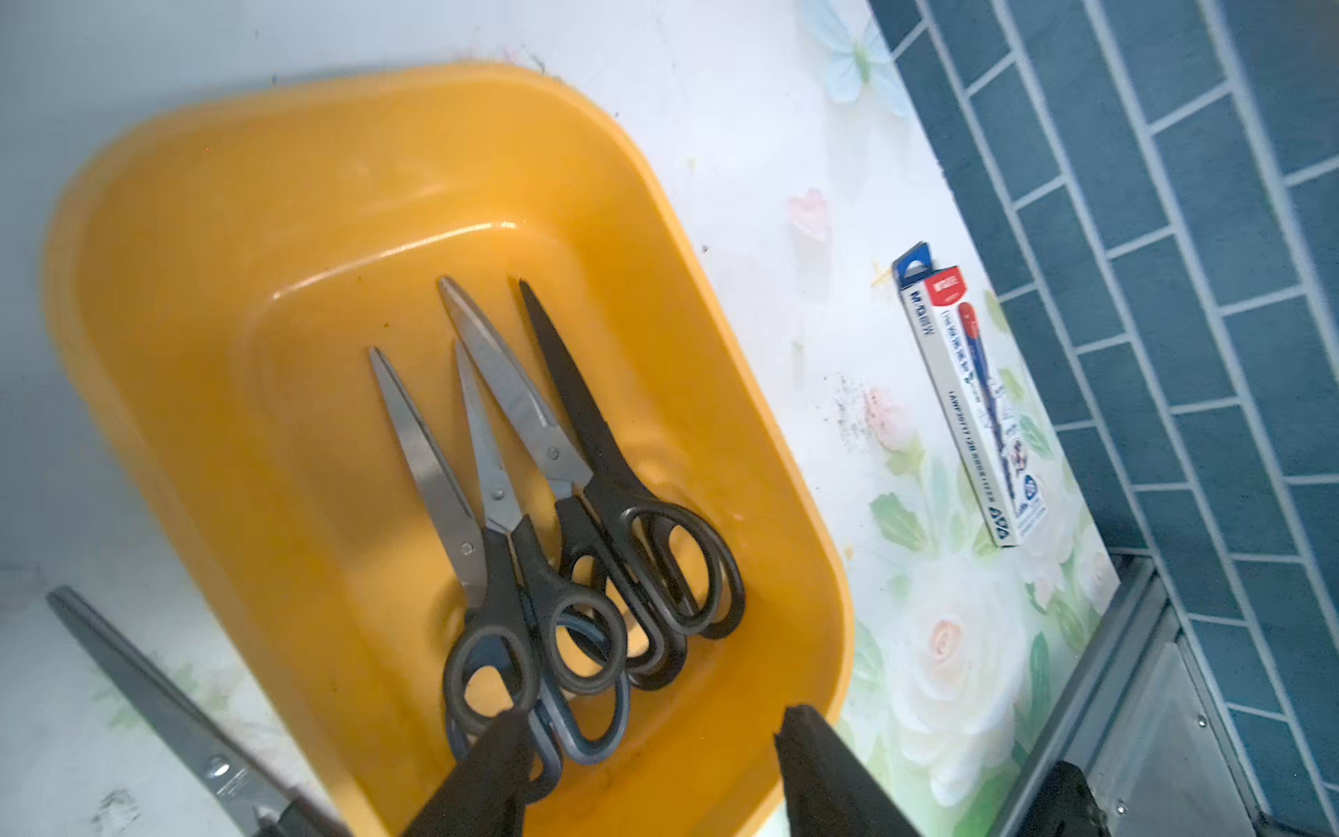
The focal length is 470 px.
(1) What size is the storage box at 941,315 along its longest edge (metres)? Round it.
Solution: 0.20
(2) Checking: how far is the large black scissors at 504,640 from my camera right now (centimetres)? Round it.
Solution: 16
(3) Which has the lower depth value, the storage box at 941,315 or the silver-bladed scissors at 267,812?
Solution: silver-bladed scissors
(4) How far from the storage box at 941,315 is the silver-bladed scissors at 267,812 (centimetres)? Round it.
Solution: 40
